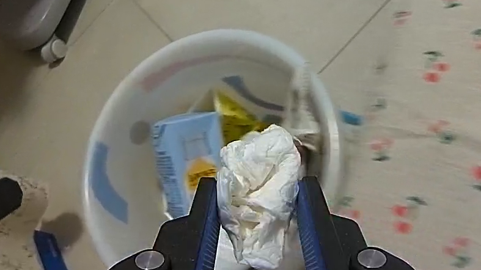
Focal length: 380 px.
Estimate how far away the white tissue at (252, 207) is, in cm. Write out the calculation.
Actual span ≈ 4.6 cm
Edge pixels: (245, 263), (264, 129)
Span in the image = √((264 - 245)² + (263 - 129)²) = 135 px
Depth = focal length × actual span / span in the image = 380 × 4.6 / 135 = 12.9 cm
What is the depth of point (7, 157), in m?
0.824
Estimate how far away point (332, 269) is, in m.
0.074
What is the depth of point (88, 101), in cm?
76.7
